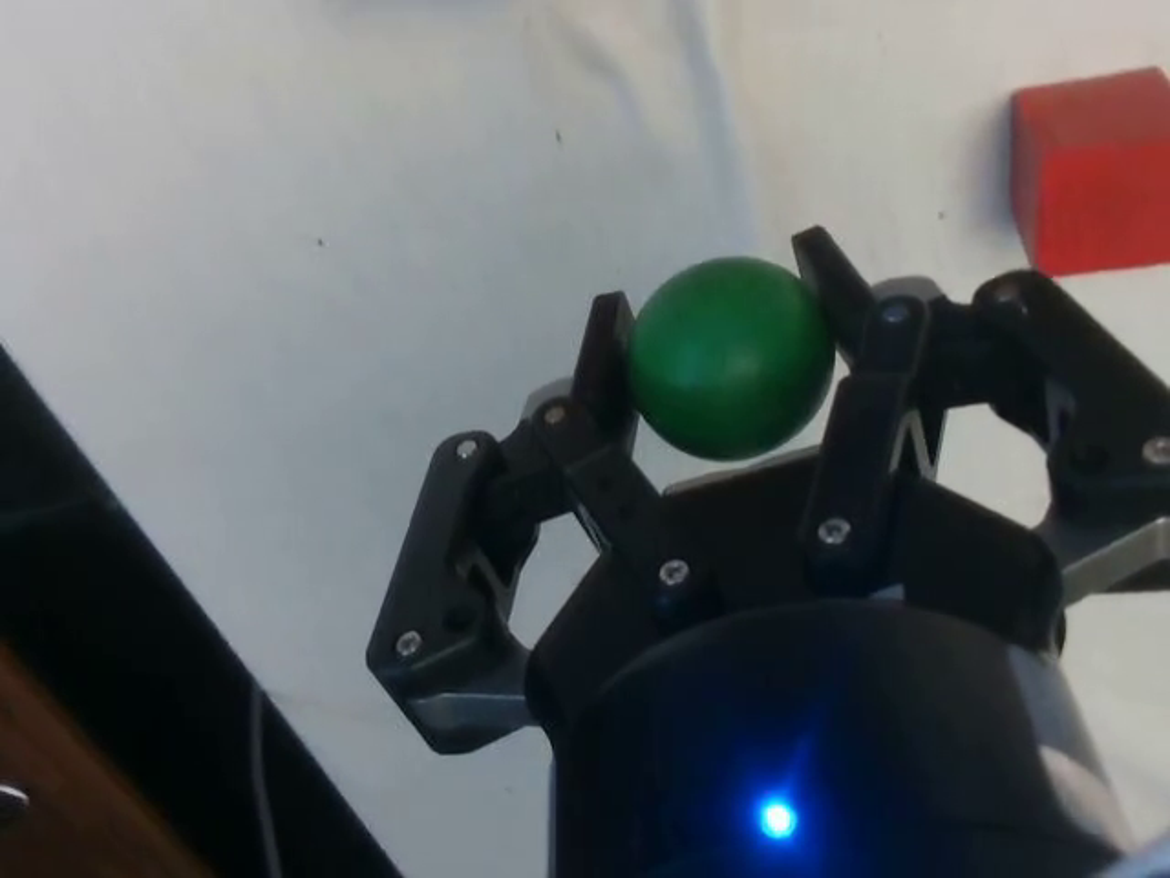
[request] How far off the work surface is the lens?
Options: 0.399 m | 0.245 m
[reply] 0.399 m
